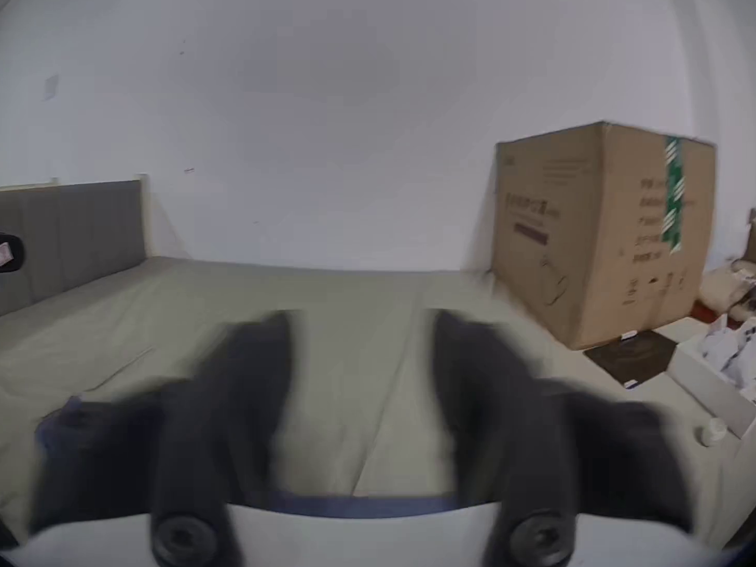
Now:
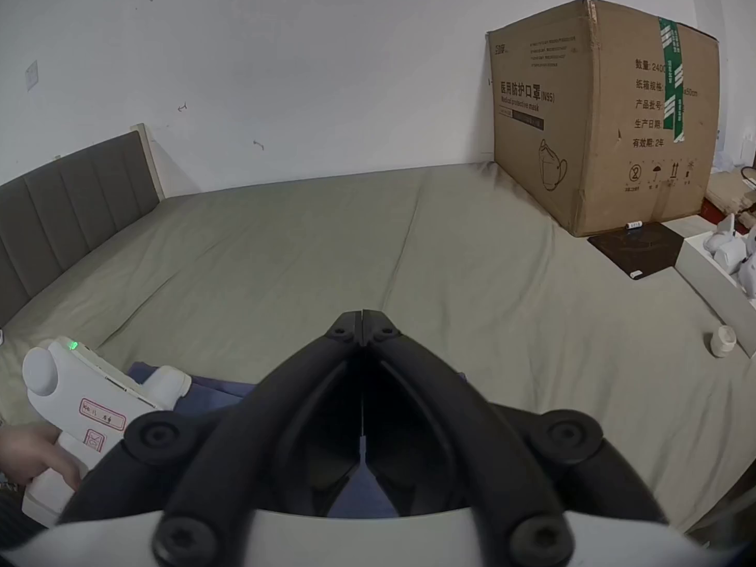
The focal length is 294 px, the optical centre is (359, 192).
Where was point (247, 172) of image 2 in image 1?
[243, 249]
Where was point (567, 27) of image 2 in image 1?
[581, 149]
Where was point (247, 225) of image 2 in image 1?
[239, 308]
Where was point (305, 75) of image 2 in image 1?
[318, 165]
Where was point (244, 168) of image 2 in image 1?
[240, 244]
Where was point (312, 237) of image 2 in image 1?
[308, 333]
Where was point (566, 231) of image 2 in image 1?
[562, 344]
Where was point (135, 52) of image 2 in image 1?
[155, 101]
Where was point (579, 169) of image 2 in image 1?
[580, 286]
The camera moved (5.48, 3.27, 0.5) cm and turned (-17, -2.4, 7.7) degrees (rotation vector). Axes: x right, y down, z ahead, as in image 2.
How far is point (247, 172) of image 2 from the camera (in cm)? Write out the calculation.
In image 1: (243, 249)
Lens distortion: too large to triangulate
Estimated depth ≈ 118.4 cm
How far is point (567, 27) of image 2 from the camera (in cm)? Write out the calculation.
In image 1: (581, 149)
Lens distortion: too large to triangulate
Estimated depth ≈ 44.7 cm
